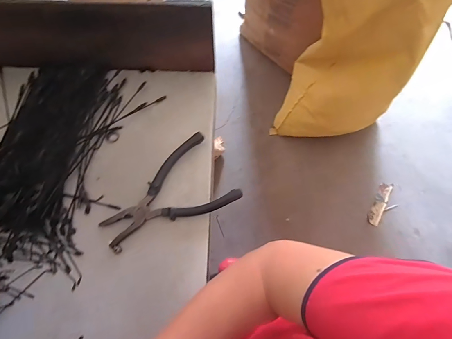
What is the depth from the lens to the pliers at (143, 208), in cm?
38.0
